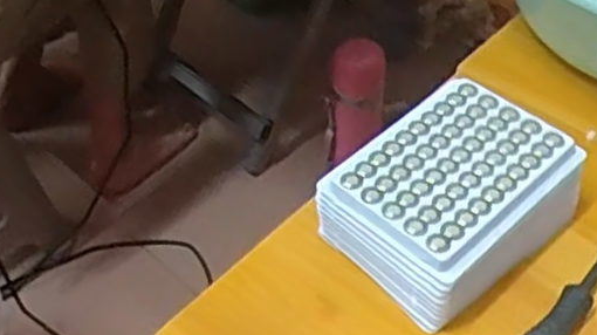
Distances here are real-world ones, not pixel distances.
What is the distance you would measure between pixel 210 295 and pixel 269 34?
989mm

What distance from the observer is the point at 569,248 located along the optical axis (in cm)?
47.9

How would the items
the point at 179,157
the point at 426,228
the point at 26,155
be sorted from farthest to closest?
the point at 179,157
the point at 26,155
the point at 426,228

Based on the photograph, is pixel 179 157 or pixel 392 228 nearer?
pixel 392 228

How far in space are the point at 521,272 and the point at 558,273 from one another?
21 mm

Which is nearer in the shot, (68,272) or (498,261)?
(498,261)

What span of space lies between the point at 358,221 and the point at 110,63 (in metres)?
0.583

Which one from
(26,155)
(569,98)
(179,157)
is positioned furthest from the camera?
(179,157)

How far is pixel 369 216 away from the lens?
0.435m

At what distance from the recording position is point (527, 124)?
1.544 ft

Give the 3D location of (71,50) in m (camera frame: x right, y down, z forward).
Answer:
(-0.303, -0.156, 1.100)

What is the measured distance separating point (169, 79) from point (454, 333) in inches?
28.89

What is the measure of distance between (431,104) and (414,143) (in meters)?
0.033

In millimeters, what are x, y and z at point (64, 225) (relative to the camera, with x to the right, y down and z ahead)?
(-276, 69, 970)

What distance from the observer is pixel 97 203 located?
998 millimetres

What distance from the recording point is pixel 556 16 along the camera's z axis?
584mm

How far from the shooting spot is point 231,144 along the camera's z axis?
111.9 centimetres

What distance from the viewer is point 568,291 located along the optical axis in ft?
1.470

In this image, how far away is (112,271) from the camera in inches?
39.10

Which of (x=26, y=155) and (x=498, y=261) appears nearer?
(x=498, y=261)

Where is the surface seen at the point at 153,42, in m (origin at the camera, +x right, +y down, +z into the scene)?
(-0.181, -0.156, 1.031)

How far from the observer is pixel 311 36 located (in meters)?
1.003

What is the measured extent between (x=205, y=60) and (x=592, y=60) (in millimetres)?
824
